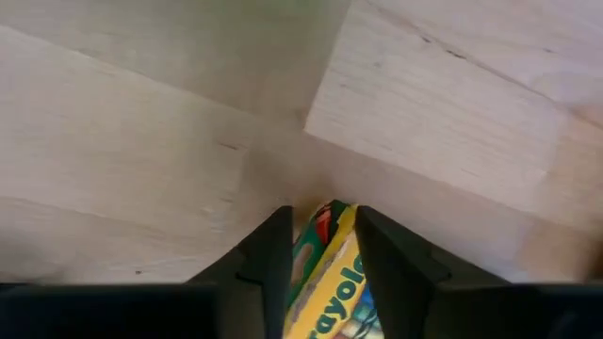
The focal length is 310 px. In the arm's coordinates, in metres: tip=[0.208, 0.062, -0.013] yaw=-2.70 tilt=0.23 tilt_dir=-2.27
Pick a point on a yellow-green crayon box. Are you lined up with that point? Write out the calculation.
Yellow-green crayon box: at (329, 259)
Spot straight below the gripper: (330, 219)
Offset right in the image: about -0.002 m
Offset up in the image: about -0.011 m
Image right, in the arm's axes = (cos(yaw), sin(yaw)) = (cos(-2.70), sin(-2.70)) = (-0.904, -0.427)
Image up, in the arm's axes = (-sin(yaw), cos(yaw)) = (0.427, -0.904)
Move = offset right * image right + offset up * image up = -0.002 * (-0.904, -0.427) + (-0.011) * (0.427, -0.904) = (-0.003, 0.011) m
Target = tip + move = (0.208, 0.062) + (-0.003, 0.011) = (0.205, 0.073) m
Length of the move = sqrt((-0.003)^2 + 0.011^2) = 0.011 m
Lined up (within 0.02 m)? 0.011 < 0.02, so yes
